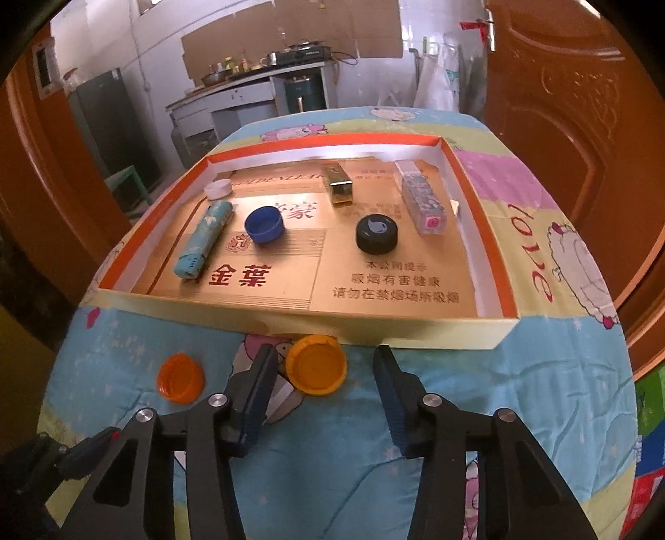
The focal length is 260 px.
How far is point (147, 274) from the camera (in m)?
0.20
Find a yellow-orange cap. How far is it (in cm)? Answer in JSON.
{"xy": [317, 364], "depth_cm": 12.3}
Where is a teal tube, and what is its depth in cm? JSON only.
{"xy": [204, 239], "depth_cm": 19.3}
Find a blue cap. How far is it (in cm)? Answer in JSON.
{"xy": [265, 224], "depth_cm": 19.2}
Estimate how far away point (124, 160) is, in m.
1.69
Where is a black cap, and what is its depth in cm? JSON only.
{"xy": [377, 234], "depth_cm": 16.5}
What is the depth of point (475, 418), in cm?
6.6
